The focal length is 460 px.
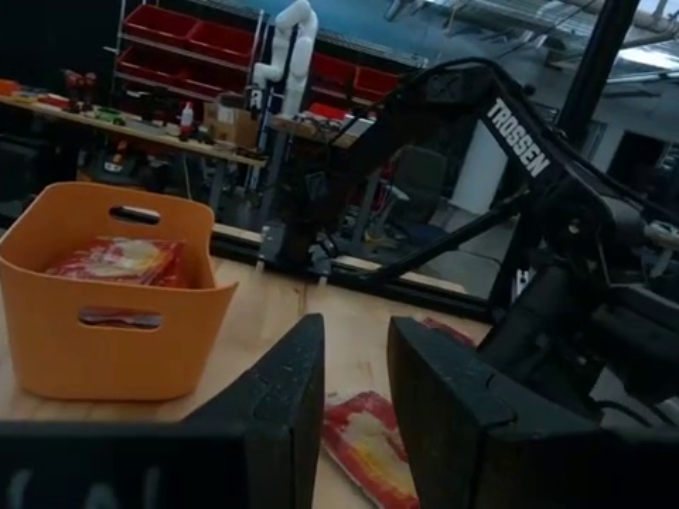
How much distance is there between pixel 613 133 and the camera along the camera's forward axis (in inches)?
203.07

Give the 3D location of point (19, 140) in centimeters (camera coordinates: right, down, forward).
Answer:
(-202.0, -71.9, 278.3)

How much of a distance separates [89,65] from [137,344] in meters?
4.234

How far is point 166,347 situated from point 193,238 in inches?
9.44

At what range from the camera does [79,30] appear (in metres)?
3.683

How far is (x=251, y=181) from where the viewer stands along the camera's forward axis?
3.256 m

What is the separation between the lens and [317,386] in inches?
3.33

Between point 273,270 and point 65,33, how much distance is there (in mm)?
4021

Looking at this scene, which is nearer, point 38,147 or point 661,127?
point 38,147

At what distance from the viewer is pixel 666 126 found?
197.35 inches

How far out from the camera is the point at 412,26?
4.927 metres

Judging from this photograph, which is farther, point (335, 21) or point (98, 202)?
point (335, 21)

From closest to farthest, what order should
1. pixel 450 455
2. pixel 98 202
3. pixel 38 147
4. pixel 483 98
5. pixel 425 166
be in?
pixel 450 455, pixel 483 98, pixel 98 202, pixel 38 147, pixel 425 166

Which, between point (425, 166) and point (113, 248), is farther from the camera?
point (425, 166)

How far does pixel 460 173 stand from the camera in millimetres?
4937

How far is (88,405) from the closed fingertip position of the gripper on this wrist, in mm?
352

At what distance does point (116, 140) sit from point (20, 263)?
310.5 cm

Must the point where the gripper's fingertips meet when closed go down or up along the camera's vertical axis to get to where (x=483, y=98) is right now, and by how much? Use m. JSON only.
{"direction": "up", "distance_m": 0.180}

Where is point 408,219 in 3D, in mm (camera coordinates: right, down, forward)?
(535, -272, 3633)

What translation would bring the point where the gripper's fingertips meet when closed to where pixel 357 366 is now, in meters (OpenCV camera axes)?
(0.016, 0.119, 0.456)

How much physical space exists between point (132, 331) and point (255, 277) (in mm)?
394

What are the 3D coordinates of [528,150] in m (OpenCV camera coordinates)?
(0.176, -0.097, 0.436)

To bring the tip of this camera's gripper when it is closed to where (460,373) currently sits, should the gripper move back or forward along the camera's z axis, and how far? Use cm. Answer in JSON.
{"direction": "back", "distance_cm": 3.5}

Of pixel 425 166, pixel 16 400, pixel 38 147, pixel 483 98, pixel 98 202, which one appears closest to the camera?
pixel 16 400

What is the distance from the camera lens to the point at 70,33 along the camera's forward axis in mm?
3668

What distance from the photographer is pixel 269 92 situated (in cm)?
289.9

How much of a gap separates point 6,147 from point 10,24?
5.066 ft
